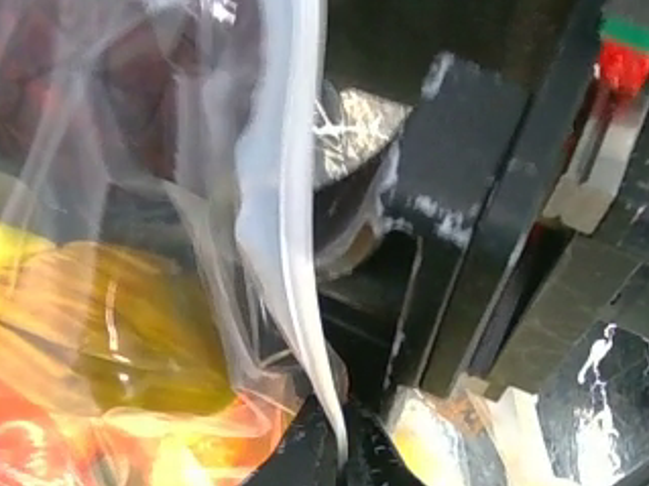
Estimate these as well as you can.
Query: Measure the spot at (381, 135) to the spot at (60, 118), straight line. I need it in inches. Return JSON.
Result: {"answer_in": 3.8}
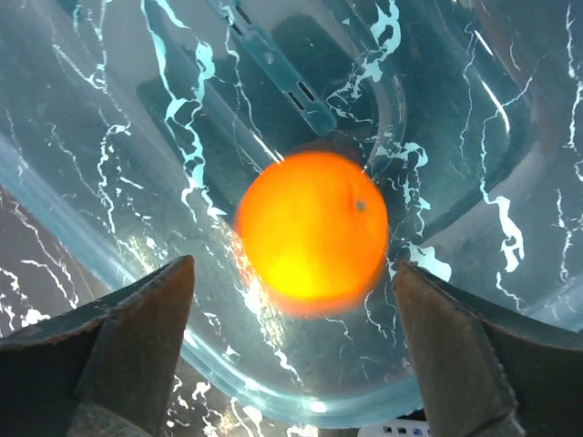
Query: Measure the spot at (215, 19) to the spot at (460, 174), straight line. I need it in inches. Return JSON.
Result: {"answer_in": 6.8}
